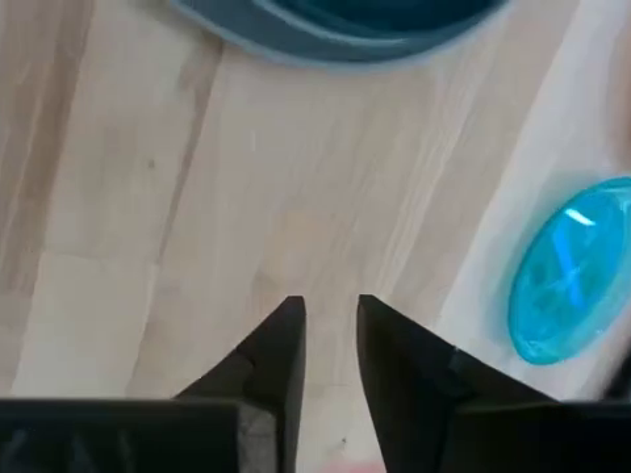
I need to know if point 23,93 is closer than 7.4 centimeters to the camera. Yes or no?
no

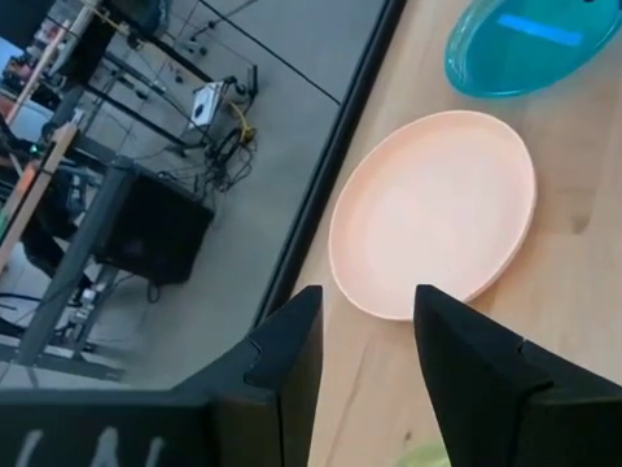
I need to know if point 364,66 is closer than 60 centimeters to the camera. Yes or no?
yes

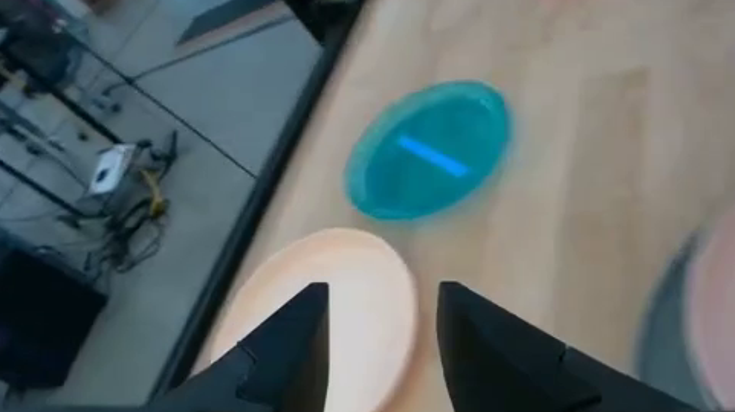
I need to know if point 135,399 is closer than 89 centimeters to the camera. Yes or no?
no

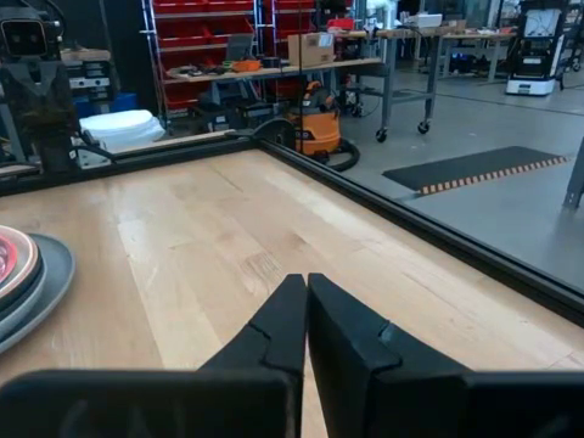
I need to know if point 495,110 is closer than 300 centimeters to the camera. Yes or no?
no

